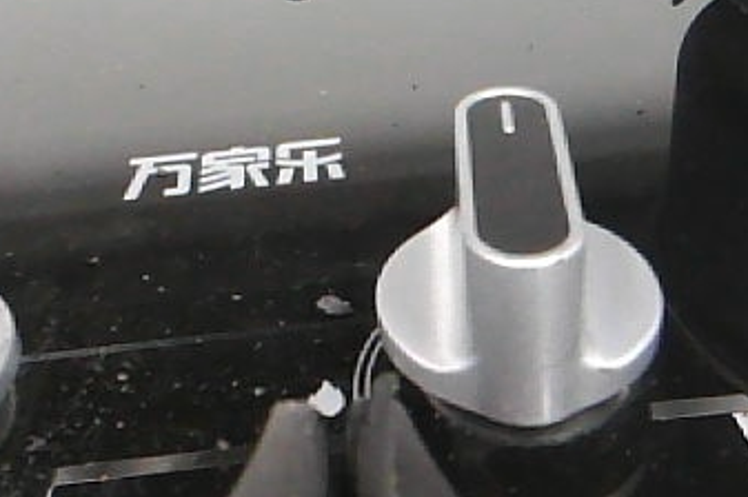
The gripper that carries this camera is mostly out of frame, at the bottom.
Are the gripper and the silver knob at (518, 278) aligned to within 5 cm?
Yes.
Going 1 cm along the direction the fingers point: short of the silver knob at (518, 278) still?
Yes.
